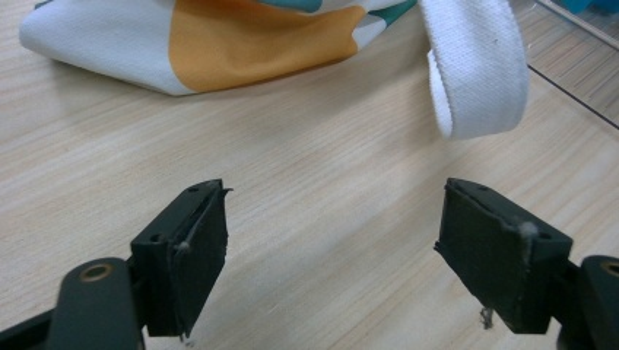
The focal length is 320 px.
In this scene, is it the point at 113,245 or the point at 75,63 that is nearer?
the point at 113,245

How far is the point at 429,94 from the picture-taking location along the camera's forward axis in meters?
0.188

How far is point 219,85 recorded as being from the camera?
16.2 centimetres

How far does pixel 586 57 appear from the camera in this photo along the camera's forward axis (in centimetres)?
22.9

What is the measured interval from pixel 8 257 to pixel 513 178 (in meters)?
0.221

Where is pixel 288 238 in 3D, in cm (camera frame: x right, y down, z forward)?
(-0.9, 2.6, 13.1)

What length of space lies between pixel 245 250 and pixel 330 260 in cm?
3.4

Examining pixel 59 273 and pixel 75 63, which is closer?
pixel 59 273

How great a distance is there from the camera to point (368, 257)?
13.1 cm

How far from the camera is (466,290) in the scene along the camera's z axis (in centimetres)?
12.9

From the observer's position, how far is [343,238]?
134 mm

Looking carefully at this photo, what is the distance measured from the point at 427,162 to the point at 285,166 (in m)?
0.072

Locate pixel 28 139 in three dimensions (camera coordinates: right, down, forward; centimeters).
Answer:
(-12.3, -1.6, 13.8)

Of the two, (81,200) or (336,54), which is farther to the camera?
(336,54)

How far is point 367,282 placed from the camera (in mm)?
126

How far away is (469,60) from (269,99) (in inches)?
4.01

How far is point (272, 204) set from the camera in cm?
13.8

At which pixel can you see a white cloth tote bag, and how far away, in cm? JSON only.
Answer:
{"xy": [235, 38], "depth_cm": 16.7}
